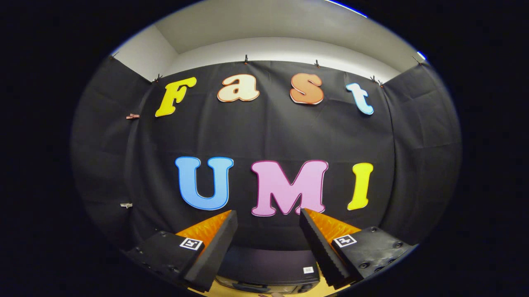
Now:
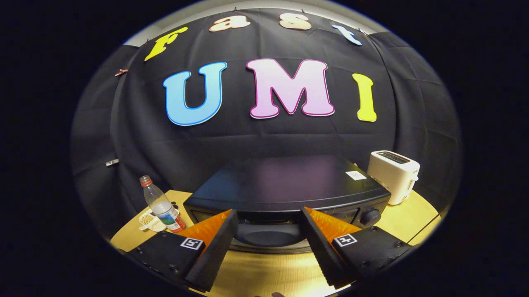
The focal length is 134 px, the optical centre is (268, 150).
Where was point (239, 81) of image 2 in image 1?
[243, 182]
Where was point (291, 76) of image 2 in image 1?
[291, 182]
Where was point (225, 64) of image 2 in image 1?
[231, 161]
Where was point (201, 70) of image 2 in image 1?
[209, 162]
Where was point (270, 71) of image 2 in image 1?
[272, 177]
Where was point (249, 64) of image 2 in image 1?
[253, 166]
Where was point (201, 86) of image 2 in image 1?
[211, 179]
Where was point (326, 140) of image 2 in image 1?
hidden
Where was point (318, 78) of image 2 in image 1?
[315, 181]
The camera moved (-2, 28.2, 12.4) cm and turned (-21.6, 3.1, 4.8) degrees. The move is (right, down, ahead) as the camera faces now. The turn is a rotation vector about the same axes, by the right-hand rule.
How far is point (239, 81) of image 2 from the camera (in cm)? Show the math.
In image 1: (243, 182)
Lens distortion: too large to triangulate
Depth by eye ≈ 47.0 cm
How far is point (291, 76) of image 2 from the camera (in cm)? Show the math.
In image 1: (291, 182)
Lens distortion: too large to triangulate
Depth by eye ≈ 46.9 cm
